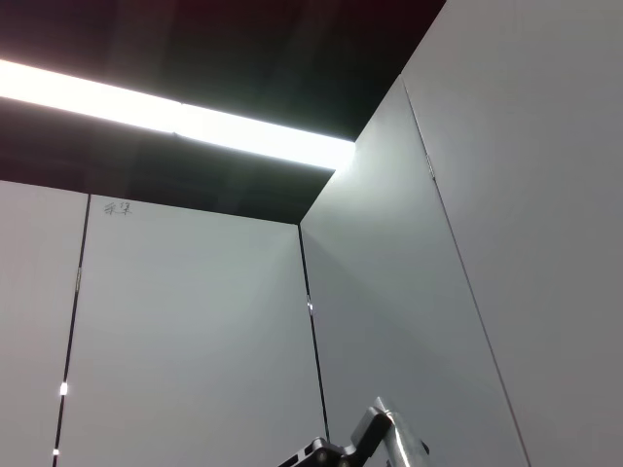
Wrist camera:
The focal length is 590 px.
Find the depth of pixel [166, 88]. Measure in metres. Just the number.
2.99
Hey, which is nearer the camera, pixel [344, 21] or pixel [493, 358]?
pixel [493, 358]
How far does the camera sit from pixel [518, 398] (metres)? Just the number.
0.59
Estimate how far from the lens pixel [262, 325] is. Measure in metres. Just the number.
1.03
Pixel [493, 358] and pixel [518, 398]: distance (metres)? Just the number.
0.05
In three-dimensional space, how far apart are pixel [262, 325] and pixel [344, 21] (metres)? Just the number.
2.02
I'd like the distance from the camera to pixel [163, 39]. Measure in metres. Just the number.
2.72
